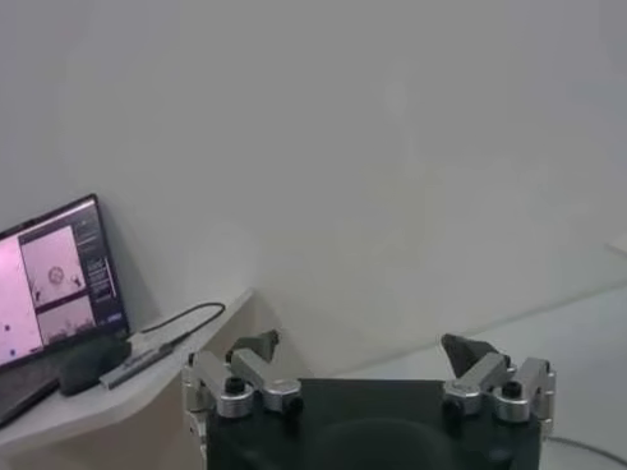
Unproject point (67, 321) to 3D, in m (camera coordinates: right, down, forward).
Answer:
(-0.437, 0.153, 0.776)

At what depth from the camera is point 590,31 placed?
1.818 ft

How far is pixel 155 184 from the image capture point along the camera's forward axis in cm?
75.4

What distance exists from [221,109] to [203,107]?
0.103ft

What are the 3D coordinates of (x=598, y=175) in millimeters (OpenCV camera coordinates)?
(420, -88, 585)

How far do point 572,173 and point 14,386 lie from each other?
2.862ft

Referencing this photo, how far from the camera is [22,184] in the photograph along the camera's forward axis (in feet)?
2.682

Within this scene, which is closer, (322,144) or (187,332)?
(187,332)

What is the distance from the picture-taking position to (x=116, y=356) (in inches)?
21.58

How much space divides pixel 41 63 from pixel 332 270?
0.622 meters

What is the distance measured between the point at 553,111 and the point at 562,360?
35.0 cm

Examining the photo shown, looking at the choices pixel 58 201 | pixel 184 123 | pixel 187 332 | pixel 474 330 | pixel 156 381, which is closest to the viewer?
pixel 156 381

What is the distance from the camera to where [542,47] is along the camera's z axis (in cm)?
57.3

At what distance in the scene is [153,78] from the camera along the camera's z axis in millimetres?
721

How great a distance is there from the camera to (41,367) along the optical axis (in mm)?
693

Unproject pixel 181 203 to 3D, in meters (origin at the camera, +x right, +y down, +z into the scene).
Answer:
(-0.227, -0.054, 0.748)

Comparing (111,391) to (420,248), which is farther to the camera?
(420,248)

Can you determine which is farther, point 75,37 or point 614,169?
point 75,37

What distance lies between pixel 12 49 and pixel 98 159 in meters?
0.240

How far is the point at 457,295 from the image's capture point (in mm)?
662

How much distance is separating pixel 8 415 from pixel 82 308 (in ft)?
0.921

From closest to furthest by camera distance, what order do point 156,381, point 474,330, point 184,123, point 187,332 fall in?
1. point 156,381
2. point 187,332
3. point 474,330
4. point 184,123

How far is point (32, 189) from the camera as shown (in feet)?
2.671
